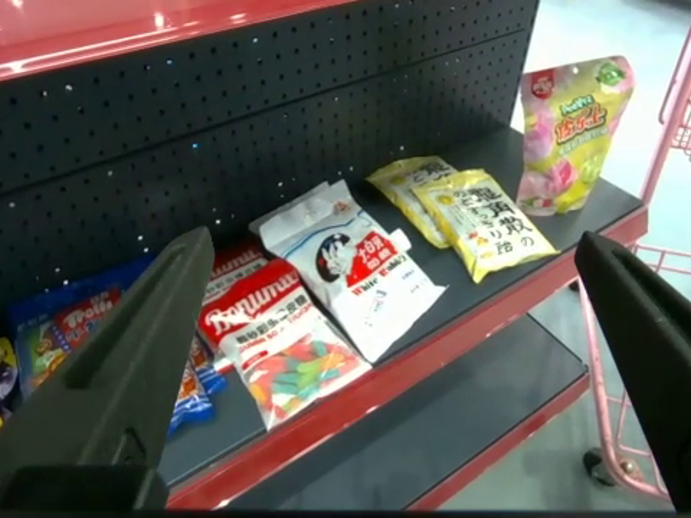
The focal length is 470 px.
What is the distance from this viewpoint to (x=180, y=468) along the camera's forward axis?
441 mm

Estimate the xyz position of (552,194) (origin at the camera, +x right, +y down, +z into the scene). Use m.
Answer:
(0.295, -0.091, 0.659)

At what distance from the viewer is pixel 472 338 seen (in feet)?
1.91

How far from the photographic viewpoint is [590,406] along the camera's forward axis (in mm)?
975

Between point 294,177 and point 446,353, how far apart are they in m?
0.32

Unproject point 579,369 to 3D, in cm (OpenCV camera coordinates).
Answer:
(47.5, 22.4, 93.1)

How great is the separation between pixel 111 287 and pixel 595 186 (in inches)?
27.82

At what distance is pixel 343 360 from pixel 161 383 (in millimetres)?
425

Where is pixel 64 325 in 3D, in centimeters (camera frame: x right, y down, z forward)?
(-30.8, 7.4, 52.2)

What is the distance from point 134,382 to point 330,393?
0.43m

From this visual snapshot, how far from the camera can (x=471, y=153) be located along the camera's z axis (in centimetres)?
79.6

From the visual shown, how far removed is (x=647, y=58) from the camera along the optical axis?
2391 mm

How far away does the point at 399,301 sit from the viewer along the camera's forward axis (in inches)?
21.77

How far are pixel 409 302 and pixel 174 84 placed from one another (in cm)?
36.1

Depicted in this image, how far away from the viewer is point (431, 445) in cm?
85.1

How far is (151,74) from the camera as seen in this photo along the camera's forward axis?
0.51 metres

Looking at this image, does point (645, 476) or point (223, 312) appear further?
point (645, 476)

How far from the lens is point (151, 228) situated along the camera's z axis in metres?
0.60

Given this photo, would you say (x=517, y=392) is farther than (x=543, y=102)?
Yes

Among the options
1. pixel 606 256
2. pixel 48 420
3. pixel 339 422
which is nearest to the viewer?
pixel 48 420

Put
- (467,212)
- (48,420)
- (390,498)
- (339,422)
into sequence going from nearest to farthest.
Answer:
(48,420), (339,422), (467,212), (390,498)

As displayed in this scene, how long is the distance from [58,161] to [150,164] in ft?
0.30

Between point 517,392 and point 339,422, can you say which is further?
point 517,392
